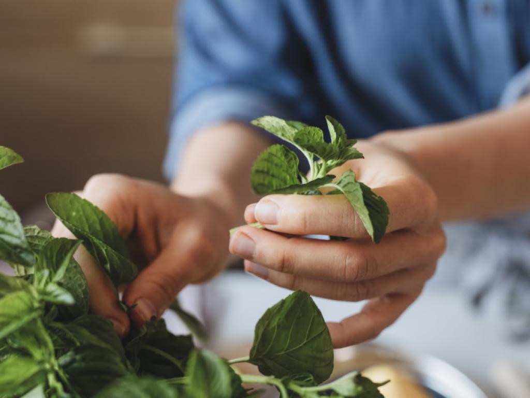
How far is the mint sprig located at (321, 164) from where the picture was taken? 35.4 centimetres.
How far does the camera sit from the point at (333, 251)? 37.3 centimetres.
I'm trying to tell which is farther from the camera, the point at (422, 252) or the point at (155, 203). The point at (155, 203).
